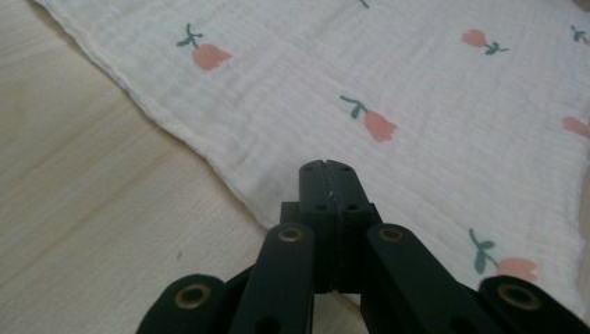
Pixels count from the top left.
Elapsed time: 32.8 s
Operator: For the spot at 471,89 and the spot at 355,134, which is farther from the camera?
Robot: the spot at 471,89
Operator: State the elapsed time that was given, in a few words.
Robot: 32.8 seconds
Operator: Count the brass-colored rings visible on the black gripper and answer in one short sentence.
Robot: There are four brass-colored rings.
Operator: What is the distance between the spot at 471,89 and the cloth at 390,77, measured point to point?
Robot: 5.1 centimeters
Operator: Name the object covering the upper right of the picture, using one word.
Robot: Cloth
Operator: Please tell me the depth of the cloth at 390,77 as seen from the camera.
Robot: 15.6 centimeters
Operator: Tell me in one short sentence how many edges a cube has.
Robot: A cube has 12 edges.
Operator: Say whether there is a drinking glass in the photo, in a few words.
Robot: No, there isn't.
